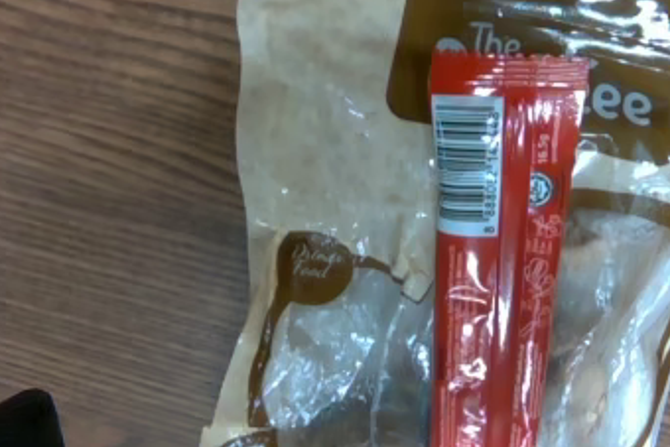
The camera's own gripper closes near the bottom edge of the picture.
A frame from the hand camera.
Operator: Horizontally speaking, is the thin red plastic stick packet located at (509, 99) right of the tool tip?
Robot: Yes.
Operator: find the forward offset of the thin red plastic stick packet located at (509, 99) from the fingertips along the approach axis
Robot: Projected onto the approach axis, the distance from the fingertips to the thin red plastic stick packet located at (509, 99) comes to 6.4 centimetres.
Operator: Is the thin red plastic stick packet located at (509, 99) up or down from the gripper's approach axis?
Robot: In gripper coordinates, pointing straight at the thin red plastic stick packet located at (509, 99) requires the gripper to move up.
